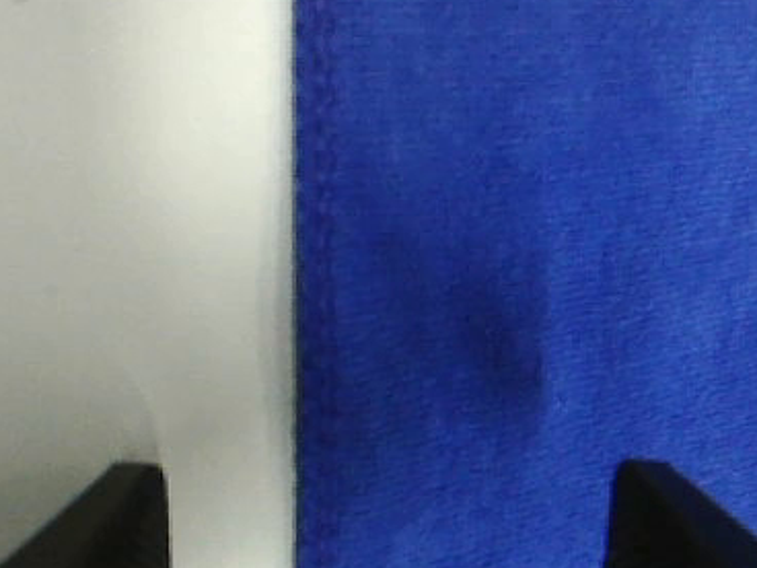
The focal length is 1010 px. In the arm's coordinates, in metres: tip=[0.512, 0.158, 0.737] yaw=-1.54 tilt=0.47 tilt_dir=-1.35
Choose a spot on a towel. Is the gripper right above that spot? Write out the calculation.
Towel: at (655, 130)
Where the gripper would land: (330, 483)
Error right in the image ≈ 0.054 m
Error up in the image ≈ 0.043 m
Image right, in the arm's axes = (cos(yaw), sin(yaw)) = (cos(-1.54), sin(-1.54)) = (0.031, -1.000)
Image up, in the arm's axes = (-sin(yaw), cos(yaw)) = (1.000, 0.031)
Move = error right * image right + error up * image up = 0.054 * (0.031, -1.000) + 0.043 * (1.000, 0.031) = (0.045, -0.053) m
New position = tip + move = (0.512, 0.158) + (0.045, -0.053) = (0.557, 0.105) m
Length of the move = sqrt(0.045^2 + (-0.053)^2) = 0.070 m
Lined up (within 0.02 m)? 0.070 >= 0.02, so no
